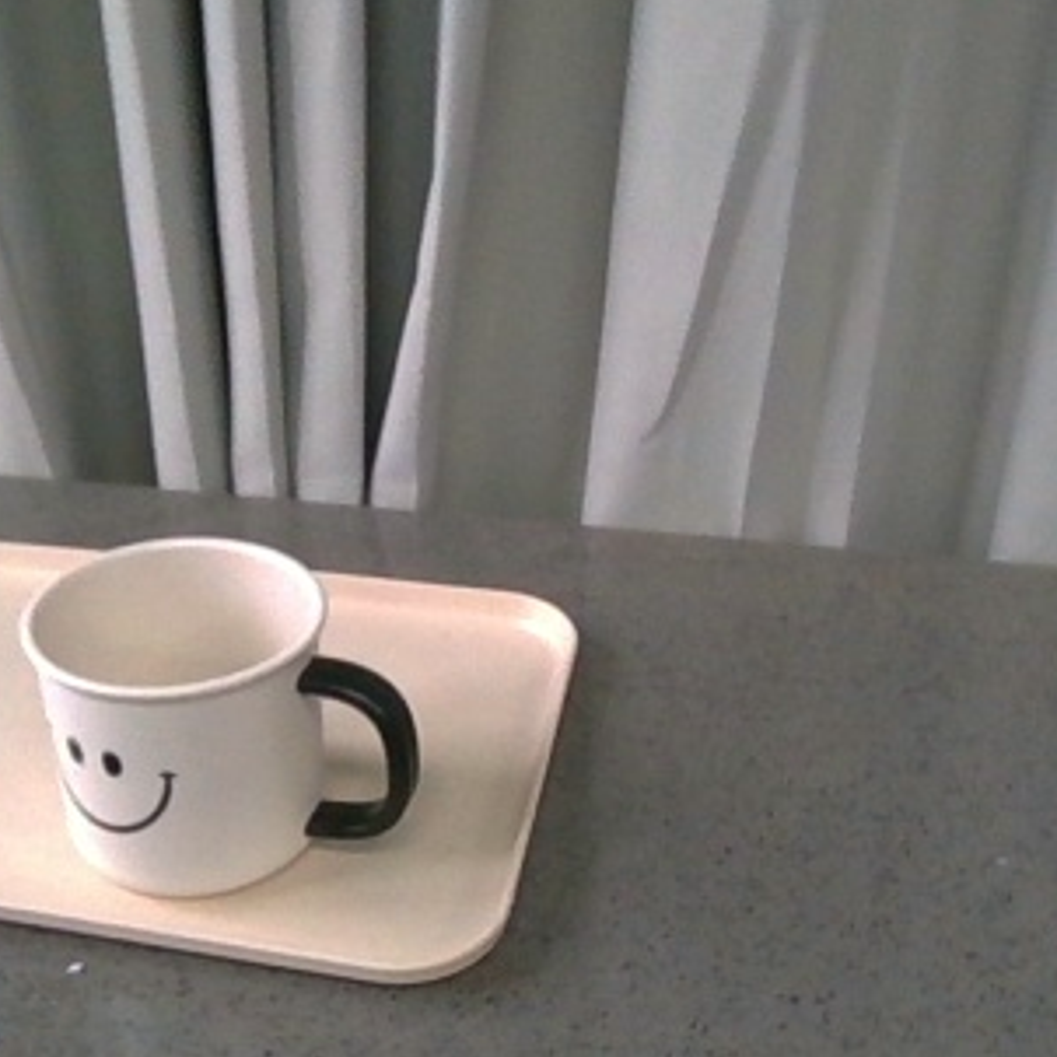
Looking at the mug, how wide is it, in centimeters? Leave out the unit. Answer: 9.8
